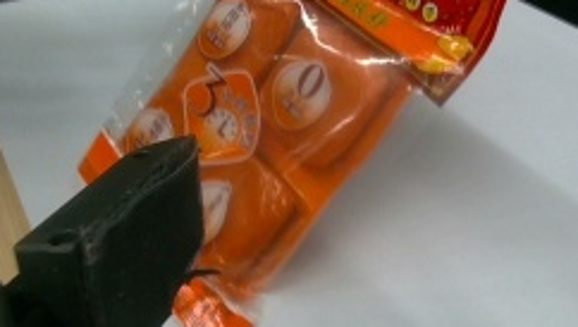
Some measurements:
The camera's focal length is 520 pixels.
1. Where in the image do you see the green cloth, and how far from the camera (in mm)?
no green cloth visible
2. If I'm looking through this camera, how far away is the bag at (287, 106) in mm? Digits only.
269
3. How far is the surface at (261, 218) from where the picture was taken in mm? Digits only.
270
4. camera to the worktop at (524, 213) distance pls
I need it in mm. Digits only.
313
